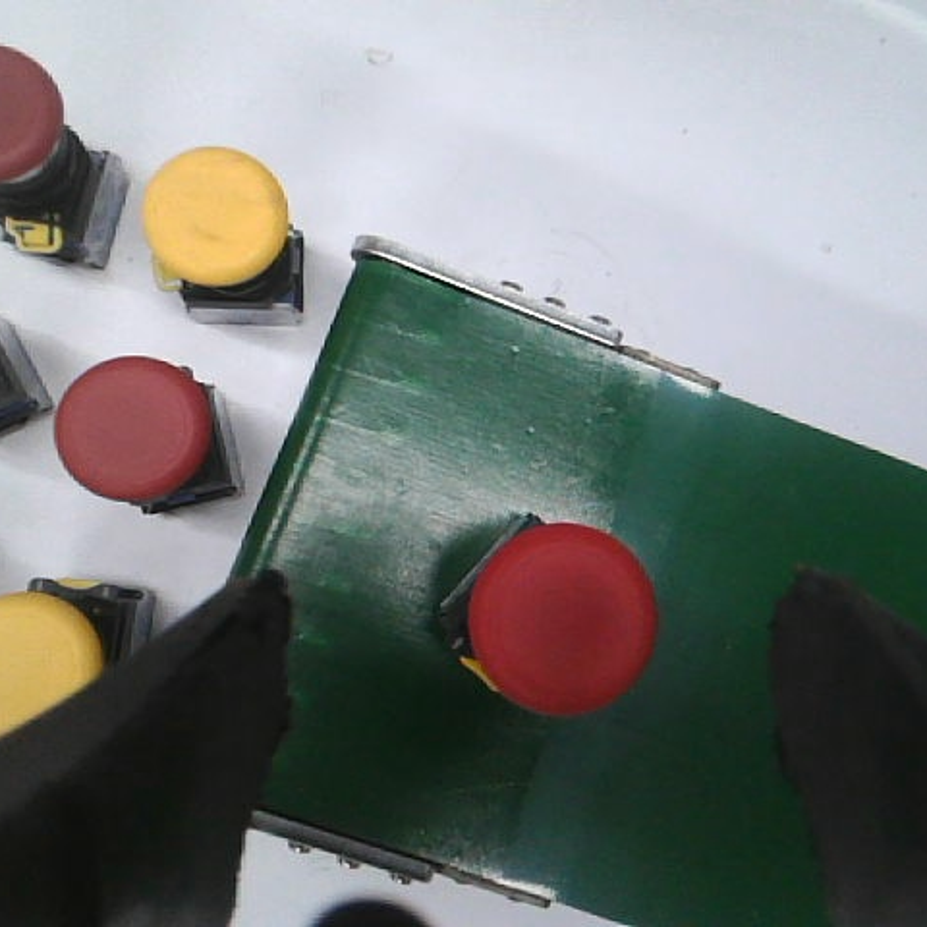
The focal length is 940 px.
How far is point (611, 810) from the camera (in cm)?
25.8
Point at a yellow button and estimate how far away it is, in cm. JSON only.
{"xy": [217, 213], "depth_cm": 25.5}
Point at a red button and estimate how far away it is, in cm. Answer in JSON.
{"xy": [562, 618], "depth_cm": 18.9}
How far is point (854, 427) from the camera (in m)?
0.355
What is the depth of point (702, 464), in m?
0.273
